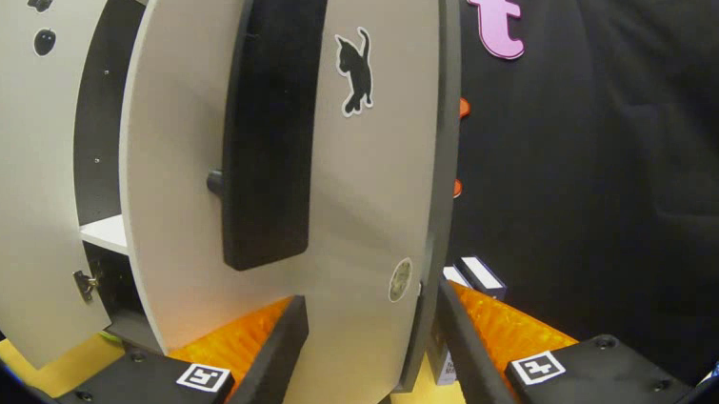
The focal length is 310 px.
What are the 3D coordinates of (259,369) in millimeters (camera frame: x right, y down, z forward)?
(-33, 65, 85)

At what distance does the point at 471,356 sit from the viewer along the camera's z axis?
89 mm

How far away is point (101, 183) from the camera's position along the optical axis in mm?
367

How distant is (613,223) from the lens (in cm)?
74.7

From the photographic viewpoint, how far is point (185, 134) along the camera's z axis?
98mm

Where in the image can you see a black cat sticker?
(355, 70)

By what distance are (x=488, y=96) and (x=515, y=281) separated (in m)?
0.669

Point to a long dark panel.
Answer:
[274, 90]

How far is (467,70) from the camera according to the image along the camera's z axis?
0.759 m

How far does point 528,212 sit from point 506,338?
0.873m

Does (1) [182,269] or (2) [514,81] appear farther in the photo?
(2) [514,81]

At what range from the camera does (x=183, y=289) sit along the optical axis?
107mm

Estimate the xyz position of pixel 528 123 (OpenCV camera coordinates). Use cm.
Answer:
(50.5, -25.1, 78.2)

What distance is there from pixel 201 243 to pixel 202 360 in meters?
0.054

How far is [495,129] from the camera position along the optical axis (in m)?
0.789

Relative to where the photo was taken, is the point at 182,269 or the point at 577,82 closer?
the point at 182,269

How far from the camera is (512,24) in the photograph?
0.724 meters

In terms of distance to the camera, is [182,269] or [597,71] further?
[597,71]

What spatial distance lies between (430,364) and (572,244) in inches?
25.85
